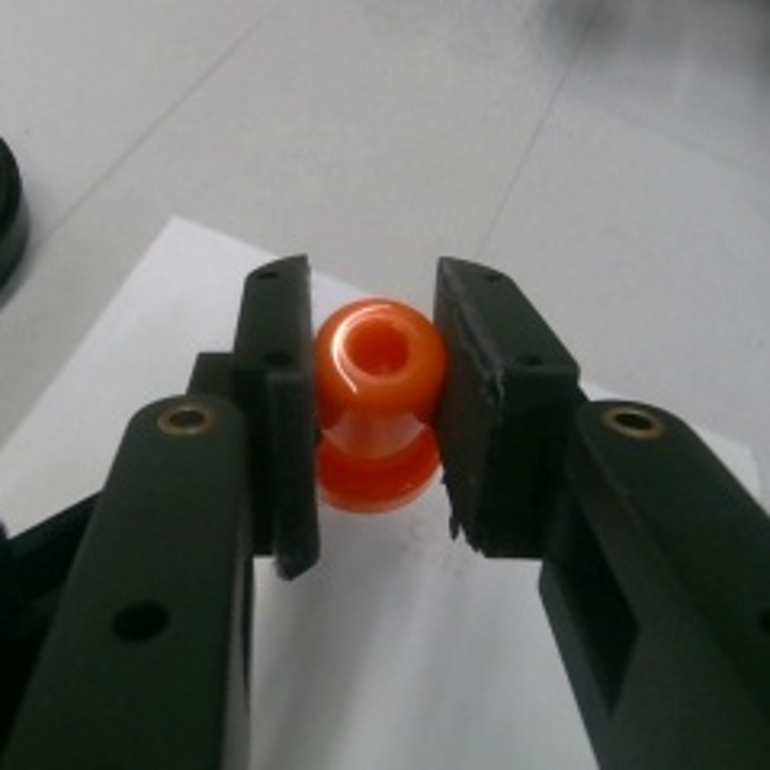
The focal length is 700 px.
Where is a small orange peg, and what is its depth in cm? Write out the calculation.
Pixel: (376, 344)
Opposite edges: (380, 299), (380, 511)
Size in the image = 511 − 299 = 212 px
True size ≈ 3.3 cm
Distance = focal length × true size ÷ size in the image = 700 × 3.3 ÷ 212 = 10.9 cm
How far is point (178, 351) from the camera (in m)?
0.150
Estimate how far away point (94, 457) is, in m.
0.135
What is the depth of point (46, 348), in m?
0.146
